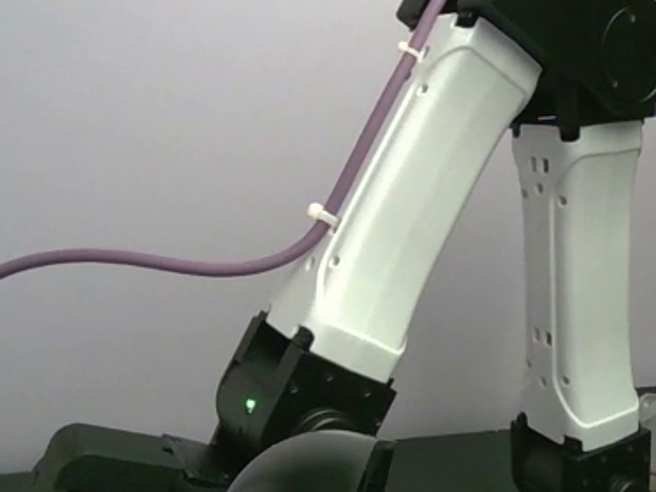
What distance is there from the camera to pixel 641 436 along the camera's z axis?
44.4 centimetres

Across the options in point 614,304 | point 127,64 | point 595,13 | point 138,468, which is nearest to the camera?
point 138,468

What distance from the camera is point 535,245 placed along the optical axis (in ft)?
1.44

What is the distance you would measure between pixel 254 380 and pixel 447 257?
447mm

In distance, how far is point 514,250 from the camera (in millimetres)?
773

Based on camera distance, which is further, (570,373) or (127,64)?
(127,64)

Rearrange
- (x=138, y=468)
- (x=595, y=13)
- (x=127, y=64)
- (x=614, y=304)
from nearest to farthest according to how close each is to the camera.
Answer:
(x=138, y=468), (x=595, y=13), (x=614, y=304), (x=127, y=64)

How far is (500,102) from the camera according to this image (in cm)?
37.1

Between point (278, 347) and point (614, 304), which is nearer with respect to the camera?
point (278, 347)

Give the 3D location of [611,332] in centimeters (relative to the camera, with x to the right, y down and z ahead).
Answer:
(16.7, 5.1, 43.3)

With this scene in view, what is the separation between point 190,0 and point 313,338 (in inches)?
20.57

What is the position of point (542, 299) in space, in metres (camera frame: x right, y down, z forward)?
(0.126, 0.032, 0.438)

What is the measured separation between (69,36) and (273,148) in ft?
0.75

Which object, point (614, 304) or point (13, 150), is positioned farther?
point (13, 150)

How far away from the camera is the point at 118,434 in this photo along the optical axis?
36.0 cm

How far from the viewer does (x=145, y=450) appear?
0.35m

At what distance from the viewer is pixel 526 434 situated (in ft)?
1.57

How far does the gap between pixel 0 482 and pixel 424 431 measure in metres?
0.46

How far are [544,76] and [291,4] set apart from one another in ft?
1.38

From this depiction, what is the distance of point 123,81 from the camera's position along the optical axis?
805mm

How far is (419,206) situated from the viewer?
1.209 ft

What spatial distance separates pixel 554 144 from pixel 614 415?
0.549ft

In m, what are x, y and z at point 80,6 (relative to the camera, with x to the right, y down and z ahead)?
(-0.240, -0.236, 0.792)
